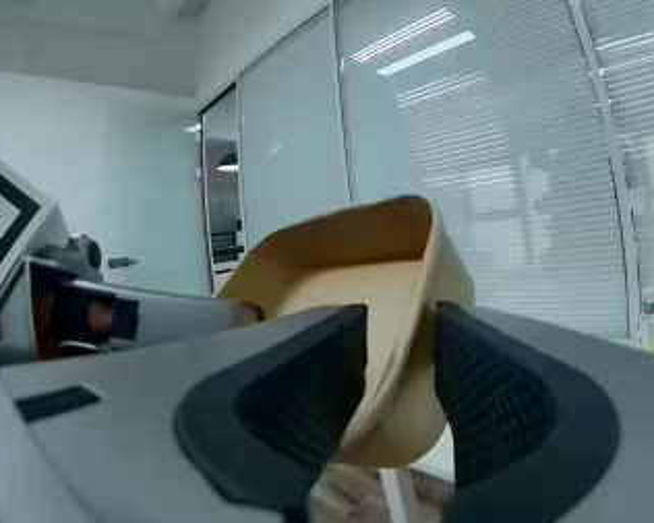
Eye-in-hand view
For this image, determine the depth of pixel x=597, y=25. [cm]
approx. 49.6 cm
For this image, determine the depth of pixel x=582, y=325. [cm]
approx. 80.3 cm
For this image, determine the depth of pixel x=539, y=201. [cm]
approx. 81.4 cm
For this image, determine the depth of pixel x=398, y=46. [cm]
approx. 104.2 cm
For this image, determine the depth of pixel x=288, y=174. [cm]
approx. 174.5 cm
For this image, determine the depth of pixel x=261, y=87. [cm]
approx. 184.9 cm
